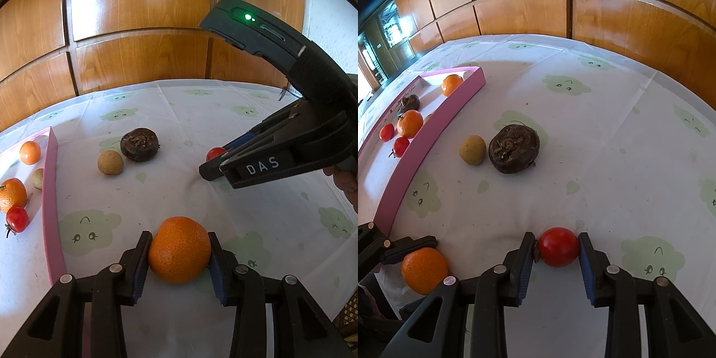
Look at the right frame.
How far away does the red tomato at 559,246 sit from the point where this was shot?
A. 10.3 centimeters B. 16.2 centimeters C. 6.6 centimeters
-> A. 10.3 centimeters
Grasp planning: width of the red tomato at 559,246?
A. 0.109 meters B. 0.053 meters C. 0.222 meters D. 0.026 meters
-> D. 0.026 meters
